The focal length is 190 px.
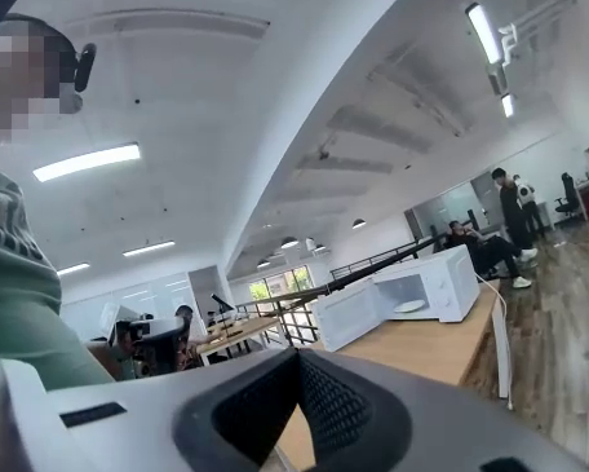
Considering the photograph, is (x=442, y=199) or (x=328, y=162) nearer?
(x=328, y=162)

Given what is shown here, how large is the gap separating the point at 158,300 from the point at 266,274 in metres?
3.388

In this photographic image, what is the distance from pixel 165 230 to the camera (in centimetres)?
510.2

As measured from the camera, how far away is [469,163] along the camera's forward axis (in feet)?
14.276

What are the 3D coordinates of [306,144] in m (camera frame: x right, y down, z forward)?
(0.098, -0.763, 1.560)

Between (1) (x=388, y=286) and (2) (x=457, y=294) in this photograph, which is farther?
(1) (x=388, y=286)

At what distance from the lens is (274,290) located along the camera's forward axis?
20.031 feet

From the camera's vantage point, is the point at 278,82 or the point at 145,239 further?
the point at 145,239

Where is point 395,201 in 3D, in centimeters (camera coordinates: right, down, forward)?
(360.3, -130.4, 649.8)

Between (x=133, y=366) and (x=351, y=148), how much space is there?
17.258 ft

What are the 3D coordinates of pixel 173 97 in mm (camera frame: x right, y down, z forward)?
(-1547, -1814, 2055)

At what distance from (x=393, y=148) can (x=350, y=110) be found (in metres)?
2.492

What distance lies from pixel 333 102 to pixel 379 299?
1.274 metres

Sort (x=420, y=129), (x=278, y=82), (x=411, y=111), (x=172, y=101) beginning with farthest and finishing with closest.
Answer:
1. (x=420, y=129)
2. (x=411, y=111)
3. (x=172, y=101)
4. (x=278, y=82)

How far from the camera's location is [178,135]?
2.670 meters

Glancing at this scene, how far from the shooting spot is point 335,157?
15.792 feet

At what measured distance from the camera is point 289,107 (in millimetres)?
1457

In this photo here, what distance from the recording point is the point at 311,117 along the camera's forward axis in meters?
1.278

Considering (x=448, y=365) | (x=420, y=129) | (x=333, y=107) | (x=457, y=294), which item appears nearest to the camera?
(x=448, y=365)

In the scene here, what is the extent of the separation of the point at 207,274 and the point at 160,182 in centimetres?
305.5

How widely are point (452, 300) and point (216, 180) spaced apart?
447.4 centimetres

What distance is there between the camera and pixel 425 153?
540.2cm

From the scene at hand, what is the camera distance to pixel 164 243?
4.150 m
